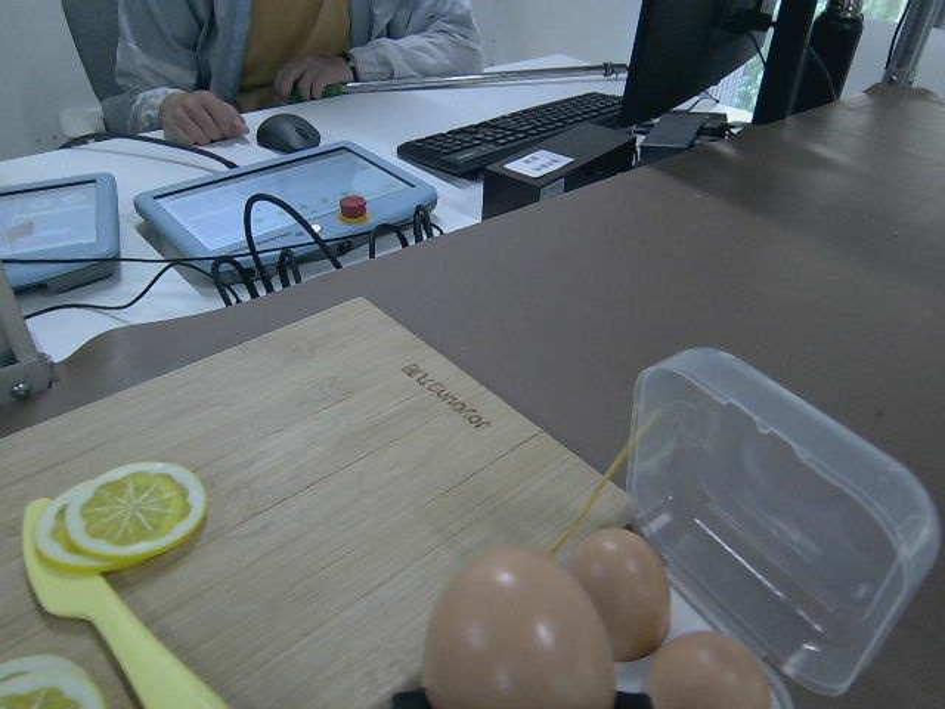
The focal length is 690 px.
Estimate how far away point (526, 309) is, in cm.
49.8
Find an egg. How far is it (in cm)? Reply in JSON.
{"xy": [517, 638], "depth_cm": 14.3}
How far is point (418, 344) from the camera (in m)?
0.436
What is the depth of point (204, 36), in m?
1.196
